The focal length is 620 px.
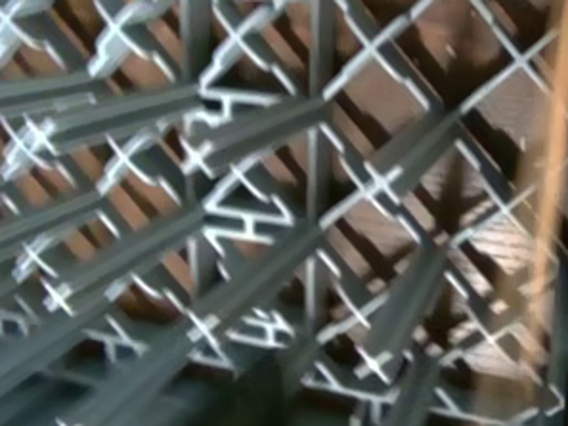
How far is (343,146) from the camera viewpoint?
9.39 inches

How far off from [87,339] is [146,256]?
4.37 inches

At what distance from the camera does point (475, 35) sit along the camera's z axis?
0.209 meters

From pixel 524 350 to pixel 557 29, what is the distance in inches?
4.93

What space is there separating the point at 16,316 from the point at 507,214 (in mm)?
245

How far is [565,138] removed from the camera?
0.659 ft

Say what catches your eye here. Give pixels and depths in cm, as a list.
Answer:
- chopstick (567, 107): 19.8 cm

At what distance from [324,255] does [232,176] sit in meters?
0.050

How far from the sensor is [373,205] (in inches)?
9.48

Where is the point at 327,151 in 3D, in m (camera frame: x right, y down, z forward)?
(0.018, -0.024, 0.246)

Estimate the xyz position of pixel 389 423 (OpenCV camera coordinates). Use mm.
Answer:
(38, 75, 224)

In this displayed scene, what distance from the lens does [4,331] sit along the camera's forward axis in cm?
36.0

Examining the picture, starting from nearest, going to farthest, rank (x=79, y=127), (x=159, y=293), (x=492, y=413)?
1. (x=79, y=127)
2. (x=492, y=413)
3. (x=159, y=293)

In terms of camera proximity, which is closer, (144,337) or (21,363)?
(21,363)

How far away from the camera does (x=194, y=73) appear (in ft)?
0.853

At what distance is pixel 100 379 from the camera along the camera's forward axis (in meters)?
0.329

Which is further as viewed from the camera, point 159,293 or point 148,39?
point 159,293

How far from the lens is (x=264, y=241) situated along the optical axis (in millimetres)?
269
